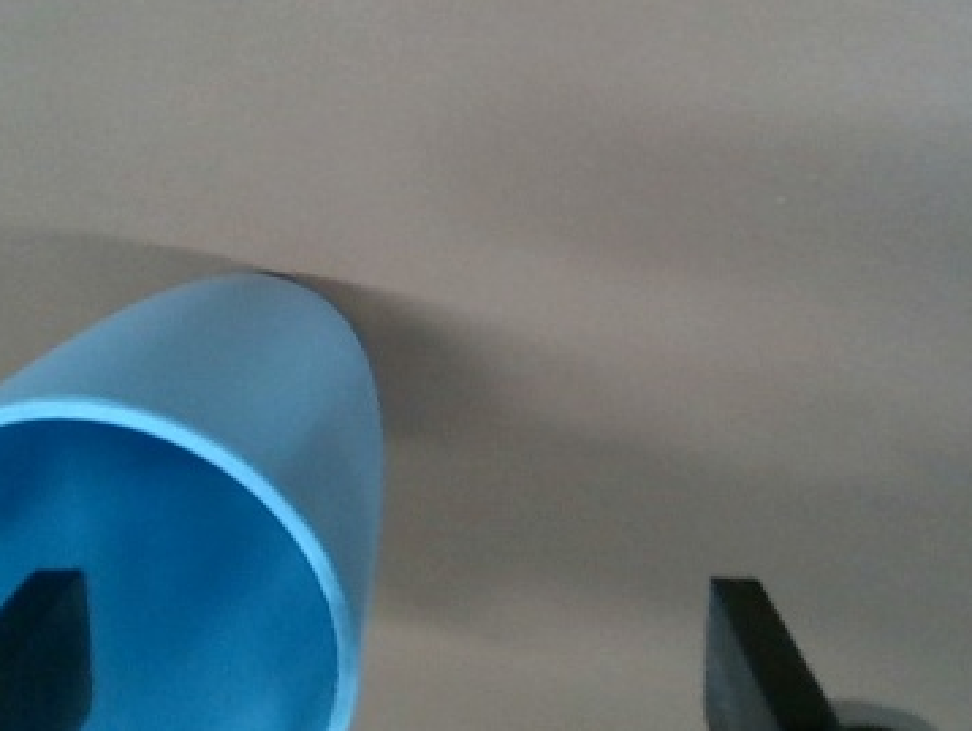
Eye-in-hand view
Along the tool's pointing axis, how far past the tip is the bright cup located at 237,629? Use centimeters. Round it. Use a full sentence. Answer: The fingertips would come level with the bright cup located at 237,629 after a forward move of 5 cm.
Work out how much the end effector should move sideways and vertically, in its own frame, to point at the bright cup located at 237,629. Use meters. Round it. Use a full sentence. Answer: To center the bright cup located at 237,629 on the tool axis, the gripper moves 0.04 m to the left and 0.03 m down.
